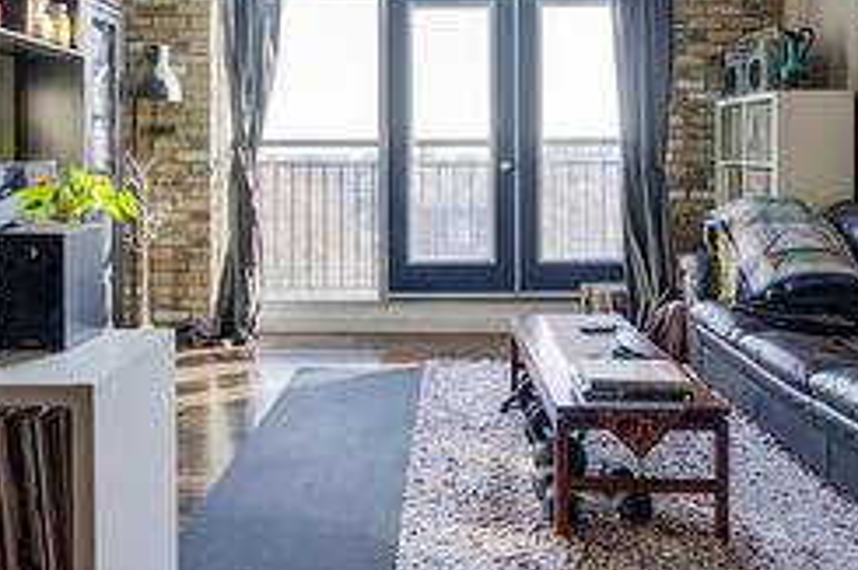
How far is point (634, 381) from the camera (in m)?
2.562
